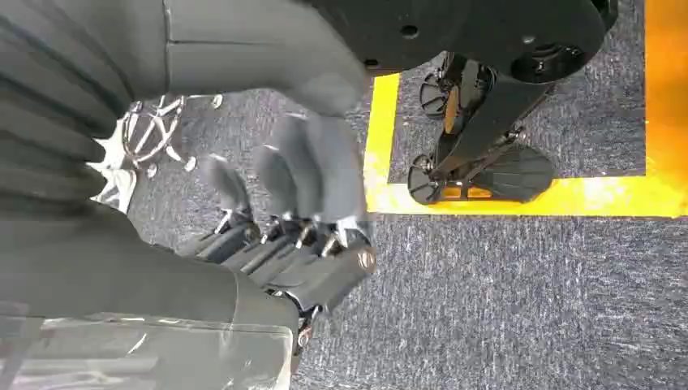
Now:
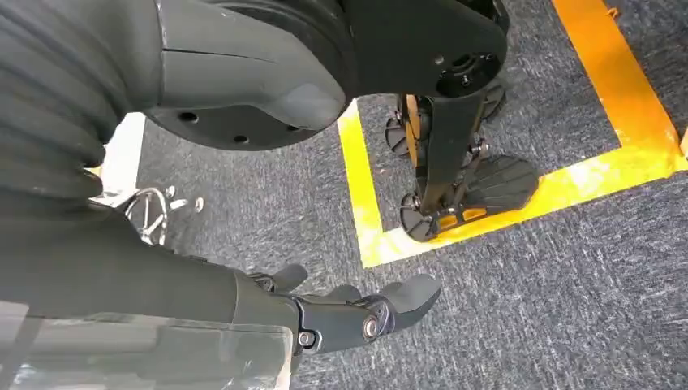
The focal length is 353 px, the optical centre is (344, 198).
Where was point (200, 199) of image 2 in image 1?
[220, 96]
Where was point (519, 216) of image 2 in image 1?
[520, 209]
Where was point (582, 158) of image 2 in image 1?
[603, 174]
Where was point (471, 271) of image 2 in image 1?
[456, 245]
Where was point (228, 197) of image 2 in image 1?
[247, 103]
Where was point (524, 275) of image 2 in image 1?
[503, 264]
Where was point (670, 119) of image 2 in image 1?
out of view
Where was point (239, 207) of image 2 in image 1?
[255, 116]
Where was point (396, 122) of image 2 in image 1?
[436, 79]
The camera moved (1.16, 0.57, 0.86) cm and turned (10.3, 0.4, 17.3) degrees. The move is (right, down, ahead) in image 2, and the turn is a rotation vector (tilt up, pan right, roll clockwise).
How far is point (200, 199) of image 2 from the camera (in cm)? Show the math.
Match in image 1: (220, 96)
Lens distortion: small
Corrected for the turn = (220, 96) rotated by (-10.3, -0.4, -17.3) degrees = (206, 201)
Shift in x = 206 − 200 = 6 px, too small to triangulate
Depth by eye ≈ 119.9 cm
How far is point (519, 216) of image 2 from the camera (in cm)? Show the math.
Match in image 1: (520, 209)
Lens distortion: small
Corrected for the turn = (520, 209) rotated by (-10.3, -0.4, -17.3) degrees = (523, 219)
Shift in x = 523 − 519 = 4 px, too small to triangulate
Depth by eye ≈ 65.3 cm
